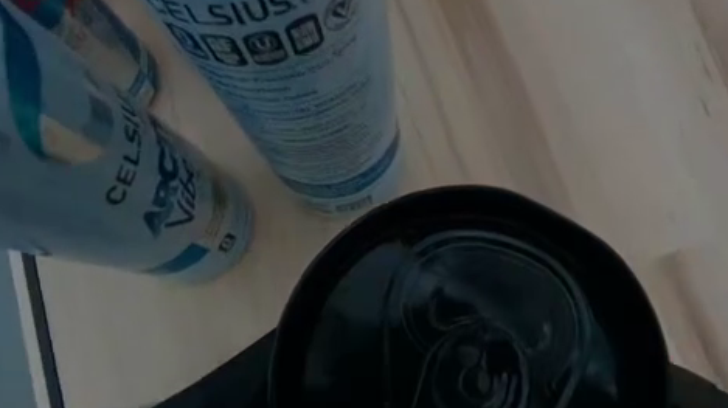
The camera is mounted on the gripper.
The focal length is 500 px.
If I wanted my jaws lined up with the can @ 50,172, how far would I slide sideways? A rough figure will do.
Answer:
Left by 9 cm
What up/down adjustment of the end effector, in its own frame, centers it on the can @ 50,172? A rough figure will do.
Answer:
Up by 4 cm
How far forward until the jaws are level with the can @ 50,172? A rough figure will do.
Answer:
2 cm
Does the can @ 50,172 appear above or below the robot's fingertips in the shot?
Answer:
Above
